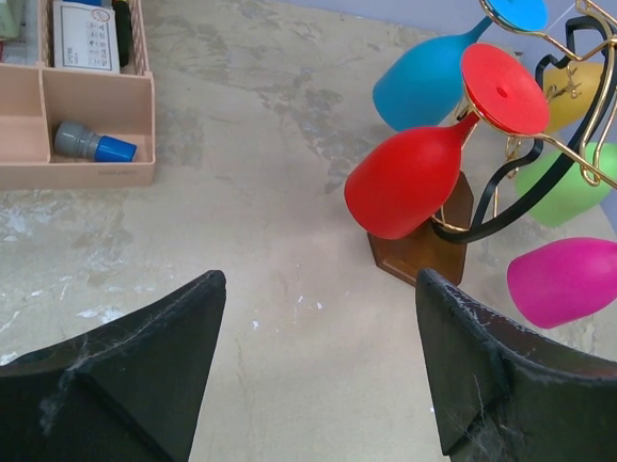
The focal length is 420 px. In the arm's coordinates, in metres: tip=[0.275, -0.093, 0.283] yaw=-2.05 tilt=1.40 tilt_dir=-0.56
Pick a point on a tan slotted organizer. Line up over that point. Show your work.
Tan slotted organizer: pixel (42, 96)
Going straight down, the gripper lands at: (199, 387)
Offset right in the image ≈ -0.169 m
Offset up in the image ≈ 0.193 m
Image right, in the arm's axes = (cos(yaw), sin(yaw)) = (cos(-2.05), sin(-2.05)) = (-0.461, -0.887)
Image up, in the arm's axes = (-sin(yaw), cos(yaw)) = (0.887, -0.461)
Move = offset right × image right + offset up × image up = -0.169 × (-0.461, -0.887) + 0.193 × (0.887, -0.461) = (0.249, 0.061) m
Goal = tip + move = (0.275, -0.093) + (0.249, 0.061) = (0.524, -0.032) m
Distance to move = √(0.249² + 0.061²) = 0.256 m
Lined up before the move (within 0.02 m)? 0.256 ≥ 0.02, so no
